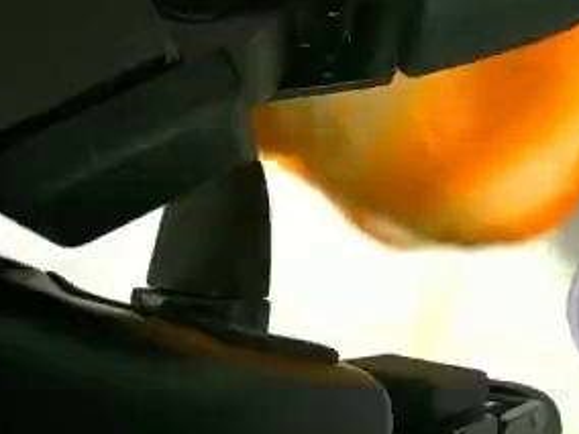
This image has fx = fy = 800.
Question: How far do you reckon the surface at column 25, row 25 is from the surface at column 137, row 9? In m, please. Answer in JSON.
Answer: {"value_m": 0.009}

Question: ok so the surface at column 573, row 373 and the surface at column 25, row 25, which one is further away from the camera in this shot
Answer in JSON.
Answer: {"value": "surface at column 573, row 373"}

Question: Can you measure the surface at column 573, row 373 to the surface at column 104, row 29? In m, please. Answer in JSON.
Answer: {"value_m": 0.285}

Question: How much distance separates the camera from the surface at column 104, row 29? In m, please. Answer in JSON.
Answer: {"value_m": 0.069}

Question: Give me the range from the camera to the surface at column 137, row 9. In m, please. Answer in JSON.
Answer: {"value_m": 0.070}

